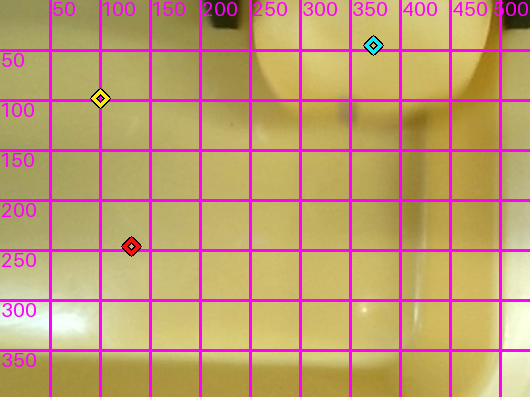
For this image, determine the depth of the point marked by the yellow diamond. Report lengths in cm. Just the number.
17.9

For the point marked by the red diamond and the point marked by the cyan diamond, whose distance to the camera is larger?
point marked by the red diamond

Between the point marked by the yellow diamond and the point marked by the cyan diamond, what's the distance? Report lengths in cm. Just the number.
8.0

